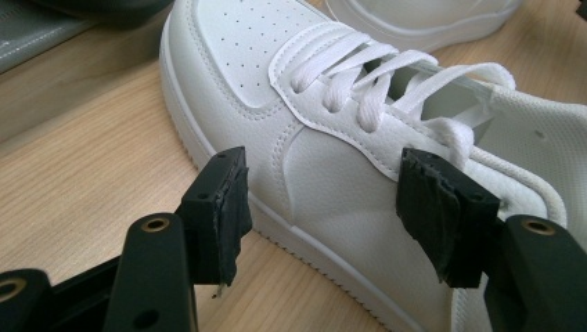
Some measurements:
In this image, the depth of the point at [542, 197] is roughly 8.7cm.
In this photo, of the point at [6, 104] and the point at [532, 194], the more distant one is the point at [6, 104].
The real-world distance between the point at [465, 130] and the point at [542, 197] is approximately 2.8cm.
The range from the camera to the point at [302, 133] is 12.1cm.
